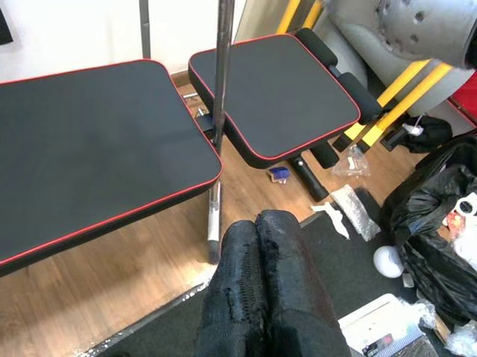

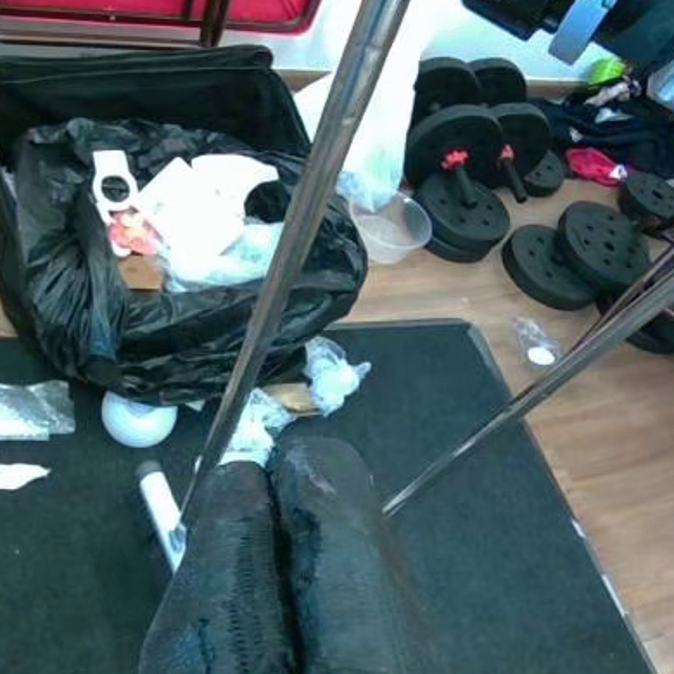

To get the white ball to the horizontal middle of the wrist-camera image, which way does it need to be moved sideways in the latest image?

right

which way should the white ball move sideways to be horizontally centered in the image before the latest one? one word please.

left

